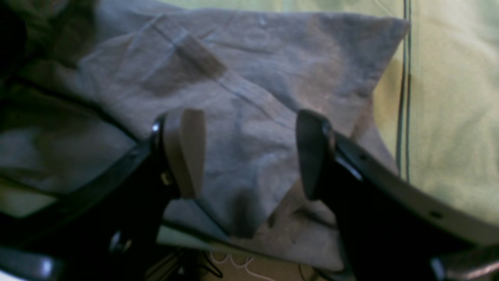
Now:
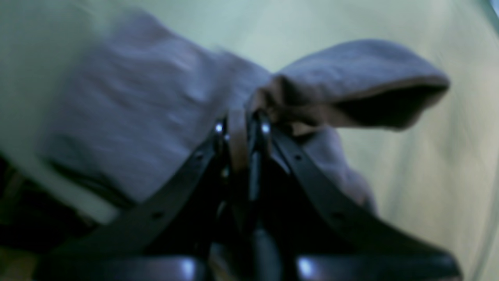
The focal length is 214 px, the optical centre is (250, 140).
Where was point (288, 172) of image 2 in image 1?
on the gripper
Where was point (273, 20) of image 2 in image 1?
out of view
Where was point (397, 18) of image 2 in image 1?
out of view
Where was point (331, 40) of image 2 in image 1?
out of view
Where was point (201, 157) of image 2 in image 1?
on the gripper
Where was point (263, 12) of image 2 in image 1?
out of view
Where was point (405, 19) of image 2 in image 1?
out of view
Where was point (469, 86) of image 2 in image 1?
out of view
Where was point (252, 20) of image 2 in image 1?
out of view
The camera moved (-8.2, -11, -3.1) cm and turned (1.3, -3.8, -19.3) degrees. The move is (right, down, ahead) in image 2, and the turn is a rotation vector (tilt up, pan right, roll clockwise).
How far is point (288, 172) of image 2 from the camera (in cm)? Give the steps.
In image 1: it moves with the camera, so can't triangulate
Depth by eye ~ 8.2 cm
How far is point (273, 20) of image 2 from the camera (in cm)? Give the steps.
In image 1: out of view, so can't triangulate
Depth by eye ~ 29.4 cm
